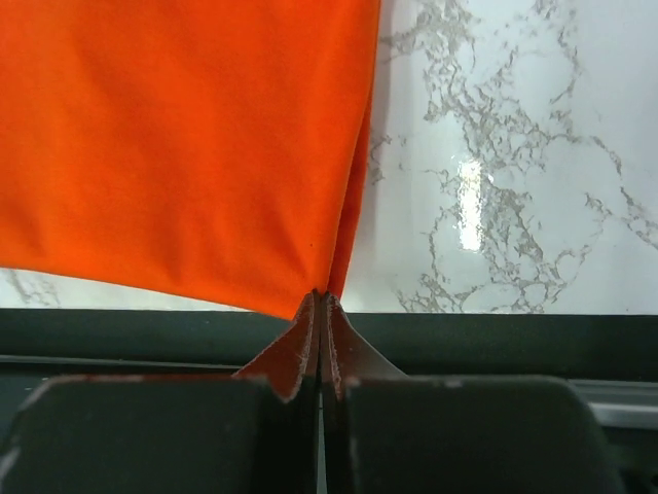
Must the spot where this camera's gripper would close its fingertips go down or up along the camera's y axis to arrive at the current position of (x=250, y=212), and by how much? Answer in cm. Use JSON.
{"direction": "up", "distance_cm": 3.6}

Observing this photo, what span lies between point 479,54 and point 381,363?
0.126 m

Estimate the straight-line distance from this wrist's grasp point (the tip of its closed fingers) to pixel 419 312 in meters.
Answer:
0.051

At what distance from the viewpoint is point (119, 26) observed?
0.171 meters

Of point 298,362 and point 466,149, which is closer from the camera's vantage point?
point 298,362

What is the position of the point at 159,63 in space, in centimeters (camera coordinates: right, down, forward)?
(-7.2, -7.9, 17.1)

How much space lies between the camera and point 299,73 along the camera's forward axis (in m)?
0.160

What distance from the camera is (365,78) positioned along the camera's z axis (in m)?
0.154

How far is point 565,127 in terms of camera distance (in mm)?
150

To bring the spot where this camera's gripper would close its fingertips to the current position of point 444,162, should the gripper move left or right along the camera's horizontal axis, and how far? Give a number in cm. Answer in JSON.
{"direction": "right", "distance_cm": 4.9}

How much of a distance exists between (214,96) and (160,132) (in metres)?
0.030

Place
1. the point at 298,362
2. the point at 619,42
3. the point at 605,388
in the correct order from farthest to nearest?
1. the point at 605,388
2. the point at 619,42
3. the point at 298,362

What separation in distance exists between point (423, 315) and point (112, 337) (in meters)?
0.164

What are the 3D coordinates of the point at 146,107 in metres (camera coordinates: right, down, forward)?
(-0.080, -0.062, 0.176)

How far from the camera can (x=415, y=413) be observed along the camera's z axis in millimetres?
32

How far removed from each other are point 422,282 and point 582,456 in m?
0.145

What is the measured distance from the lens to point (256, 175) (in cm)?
17.1

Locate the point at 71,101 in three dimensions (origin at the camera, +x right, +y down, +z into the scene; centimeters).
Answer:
(-11.7, -6.7, 18.3)

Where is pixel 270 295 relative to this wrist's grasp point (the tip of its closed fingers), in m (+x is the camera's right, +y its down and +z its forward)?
(-0.023, 0.001, 0.031)

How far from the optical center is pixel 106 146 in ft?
0.600

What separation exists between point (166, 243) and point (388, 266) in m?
0.102

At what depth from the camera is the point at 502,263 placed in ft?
0.541

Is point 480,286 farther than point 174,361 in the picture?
No

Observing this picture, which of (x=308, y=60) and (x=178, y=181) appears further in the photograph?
(x=178, y=181)

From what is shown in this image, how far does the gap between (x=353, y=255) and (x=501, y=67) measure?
3.68 inches

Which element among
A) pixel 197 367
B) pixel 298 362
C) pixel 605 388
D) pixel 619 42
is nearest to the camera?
pixel 298 362

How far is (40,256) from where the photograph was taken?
20.0 centimetres
